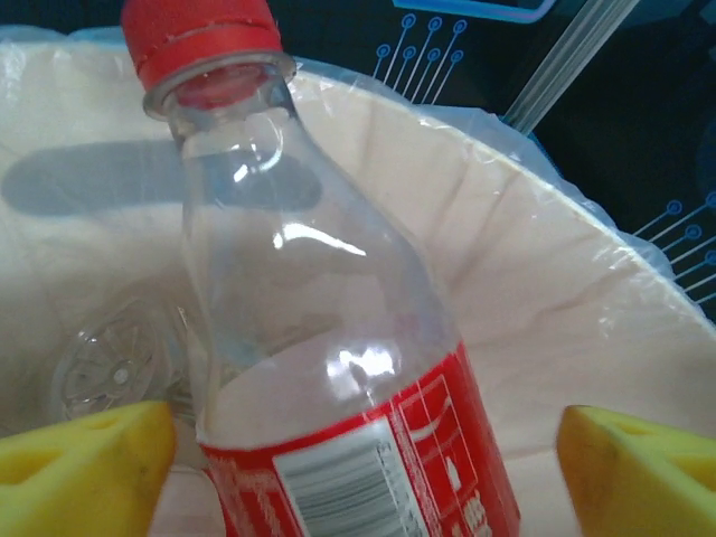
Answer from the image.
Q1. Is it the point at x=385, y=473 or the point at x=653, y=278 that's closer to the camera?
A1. the point at x=385, y=473

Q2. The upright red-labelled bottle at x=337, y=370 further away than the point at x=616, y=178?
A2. no

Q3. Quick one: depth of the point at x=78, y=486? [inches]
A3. 2.5 inches

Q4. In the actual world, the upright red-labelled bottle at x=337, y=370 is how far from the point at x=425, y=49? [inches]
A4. 21.6 inches

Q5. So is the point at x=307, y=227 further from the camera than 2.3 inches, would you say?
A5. yes

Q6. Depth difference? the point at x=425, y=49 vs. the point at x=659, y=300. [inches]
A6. 16.4 inches

